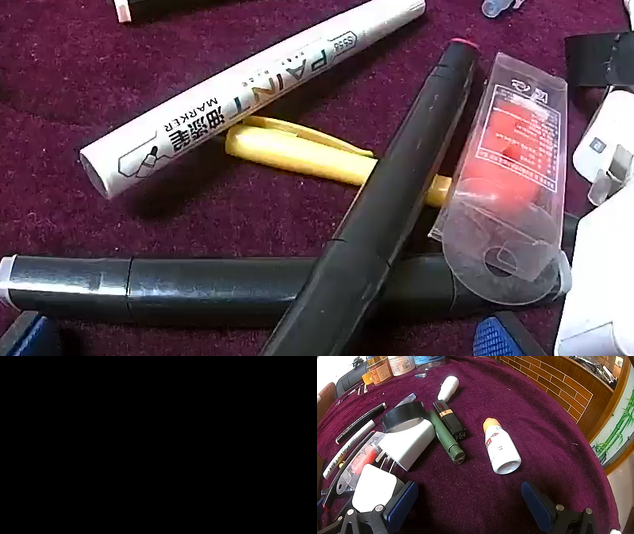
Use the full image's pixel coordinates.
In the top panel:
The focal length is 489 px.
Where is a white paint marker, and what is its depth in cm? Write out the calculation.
Location: (253, 92)
Edges: (241, 61), (266, 105)
Span in pixels = √((266 − 241)² + (105 − 61)²) = 51 px
Real span ≈ 1.4 cm
Depth = focal length × real span / span in pixels = 489 × 1.4 / 51 = 13.4 cm
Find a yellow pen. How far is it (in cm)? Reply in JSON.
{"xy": [301, 151], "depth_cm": 13.2}
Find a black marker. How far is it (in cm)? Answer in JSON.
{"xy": [380, 215], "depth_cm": 10.1}
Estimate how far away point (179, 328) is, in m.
0.11
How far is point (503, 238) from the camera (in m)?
0.10
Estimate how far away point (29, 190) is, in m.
0.13
